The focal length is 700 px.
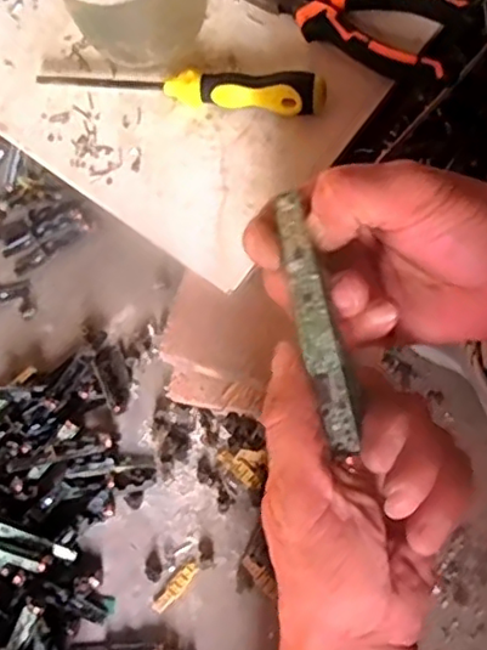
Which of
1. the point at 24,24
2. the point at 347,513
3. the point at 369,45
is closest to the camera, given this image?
the point at 347,513

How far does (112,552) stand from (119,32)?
556 millimetres

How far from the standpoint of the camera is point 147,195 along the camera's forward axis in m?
0.378

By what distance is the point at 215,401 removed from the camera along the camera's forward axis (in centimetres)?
76.3

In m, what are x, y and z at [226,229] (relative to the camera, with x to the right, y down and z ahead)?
(-0.008, -0.050, 0.370)

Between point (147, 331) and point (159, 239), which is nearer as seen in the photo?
point (159, 239)

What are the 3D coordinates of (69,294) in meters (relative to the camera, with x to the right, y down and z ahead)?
(-0.200, -0.035, 0.845)

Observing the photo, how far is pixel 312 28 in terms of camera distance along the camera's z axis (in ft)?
1.260

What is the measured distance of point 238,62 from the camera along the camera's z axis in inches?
15.62

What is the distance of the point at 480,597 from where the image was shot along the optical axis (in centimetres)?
69.7

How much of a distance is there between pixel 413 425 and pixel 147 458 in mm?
565

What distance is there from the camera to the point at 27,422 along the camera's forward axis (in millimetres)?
791

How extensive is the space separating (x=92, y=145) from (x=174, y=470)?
462 mm

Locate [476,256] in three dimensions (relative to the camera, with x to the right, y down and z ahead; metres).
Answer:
(0.093, -0.027, 0.271)

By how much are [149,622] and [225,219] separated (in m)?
0.517

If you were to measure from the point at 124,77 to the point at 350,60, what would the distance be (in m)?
0.125

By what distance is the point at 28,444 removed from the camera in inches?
31.02

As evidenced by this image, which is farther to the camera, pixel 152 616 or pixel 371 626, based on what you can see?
pixel 152 616

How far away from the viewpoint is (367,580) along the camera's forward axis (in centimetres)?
24.4

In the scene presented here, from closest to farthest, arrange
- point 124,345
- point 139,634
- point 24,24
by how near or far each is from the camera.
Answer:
point 24,24 < point 139,634 < point 124,345

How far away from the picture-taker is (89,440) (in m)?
0.772

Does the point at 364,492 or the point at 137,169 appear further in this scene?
the point at 137,169

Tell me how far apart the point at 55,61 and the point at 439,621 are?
0.618 m
